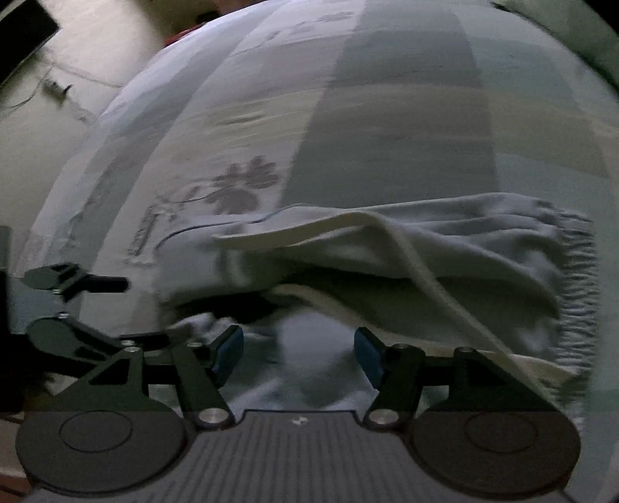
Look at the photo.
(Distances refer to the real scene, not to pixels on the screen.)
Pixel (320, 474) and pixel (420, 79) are 43.2 centimeters apart.
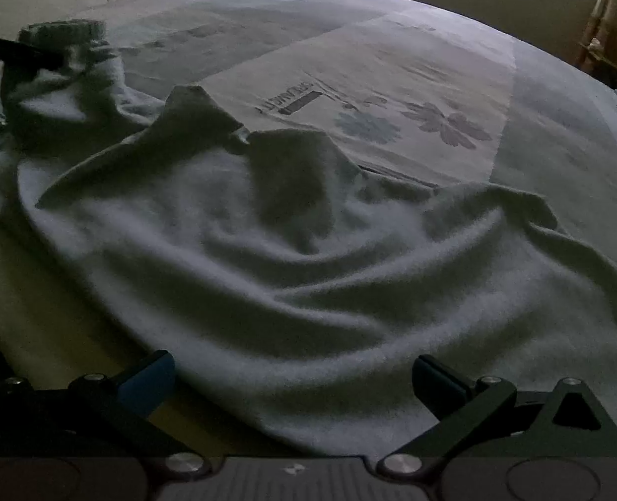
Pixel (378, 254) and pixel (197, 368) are 13.5 centimeters apart.
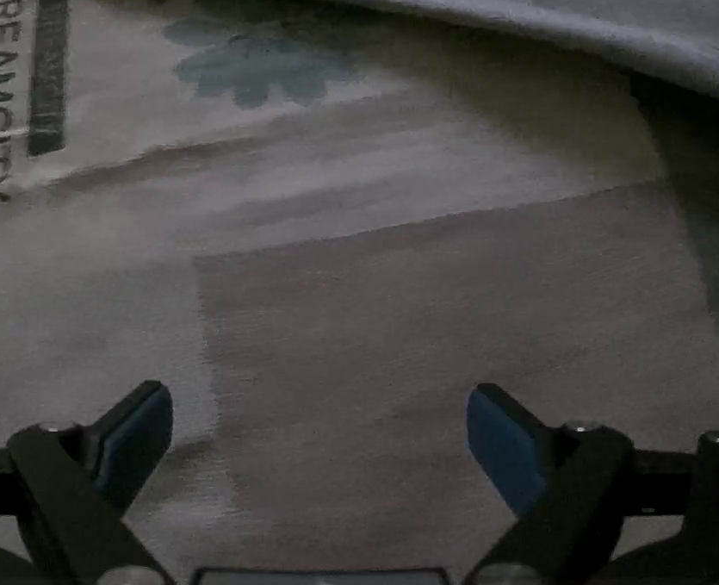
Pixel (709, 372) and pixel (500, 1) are 15.5 centimeters apart.
